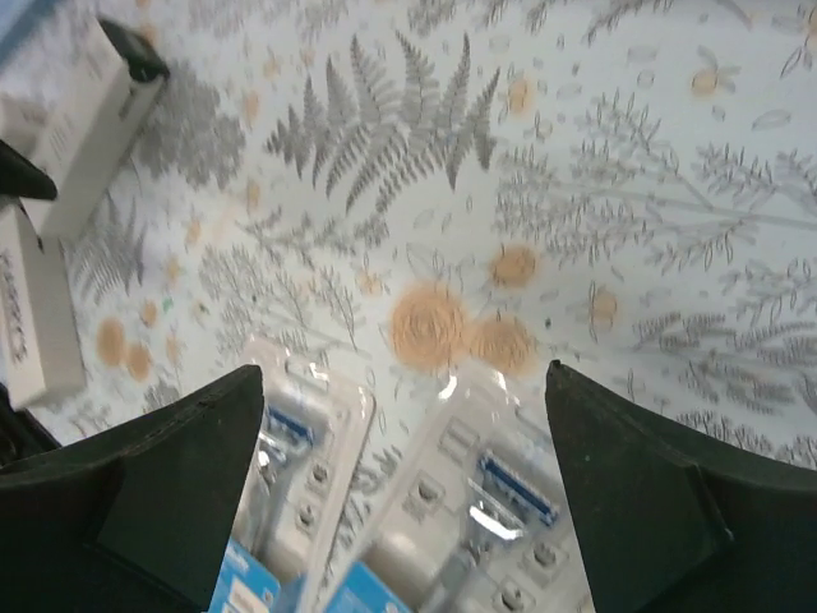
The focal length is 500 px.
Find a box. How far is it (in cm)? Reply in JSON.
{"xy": [120, 75], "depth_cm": 34.7}
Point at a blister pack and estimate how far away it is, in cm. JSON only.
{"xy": [319, 415], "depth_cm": 29.2}
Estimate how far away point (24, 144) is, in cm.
42.9
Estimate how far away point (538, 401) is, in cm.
23.0
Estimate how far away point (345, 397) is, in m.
0.28
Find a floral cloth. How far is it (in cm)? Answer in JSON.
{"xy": [404, 188], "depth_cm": 26.8}
